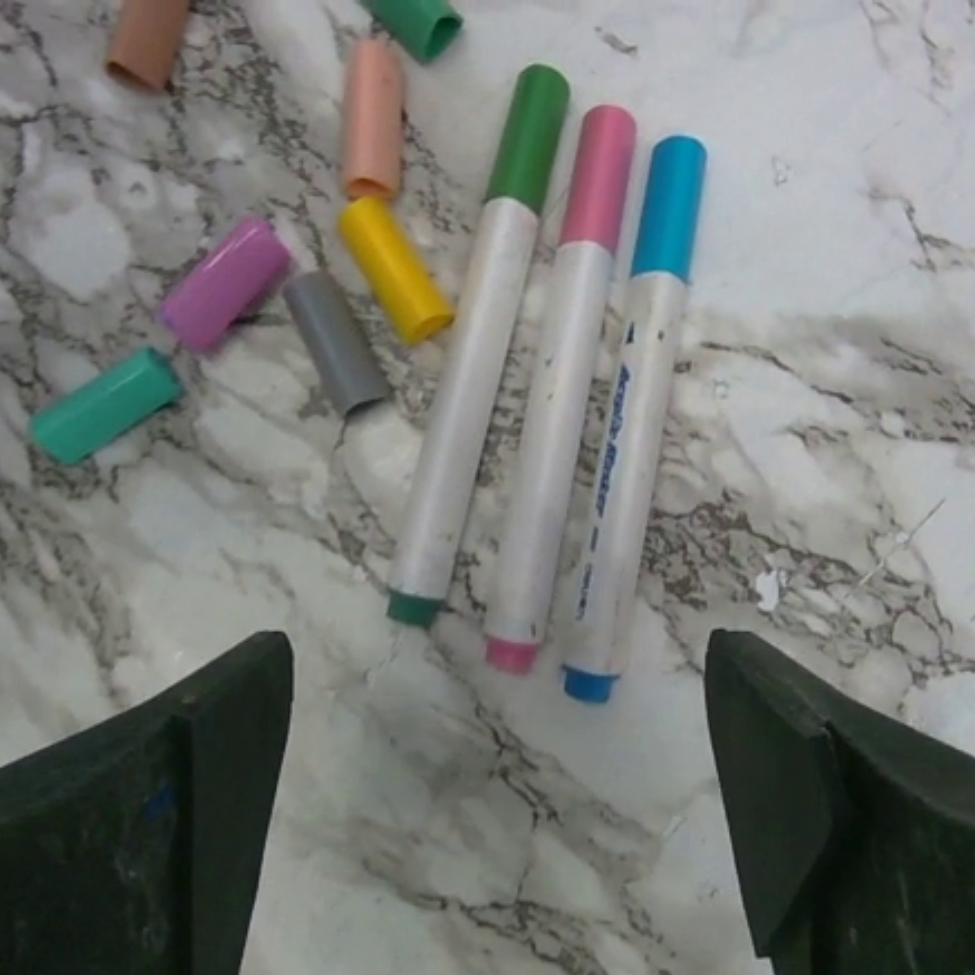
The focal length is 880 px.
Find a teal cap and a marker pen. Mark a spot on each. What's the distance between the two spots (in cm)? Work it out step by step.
Teal cap: pixel (141, 384), depth ≈ 18.6 cm
Marker pen: pixel (612, 547), depth ≈ 18.5 cm
Offset in the image plane ≈ 10.6 cm
Depth offset = 18.6 − 18.5 = 0.1 cm
Total distance = √(offset in the image plane² + depth offset²) = √(10.6² + 0.1²) = 10.6 cm
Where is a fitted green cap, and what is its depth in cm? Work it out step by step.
Location: (543, 90)
Opposite edges: (515, 198), (550, 68)
Size in the image = √((550 − 515)² + (198 − 68)²) = 135 px
Actual size ≈ 2.9 cm
Distance = focal length × actual size ÷ size in the image = 880 × 2.9 ÷ 135 = 18.9 cm
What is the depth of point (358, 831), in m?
0.196
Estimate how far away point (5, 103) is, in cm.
19.4
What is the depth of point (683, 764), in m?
0.197
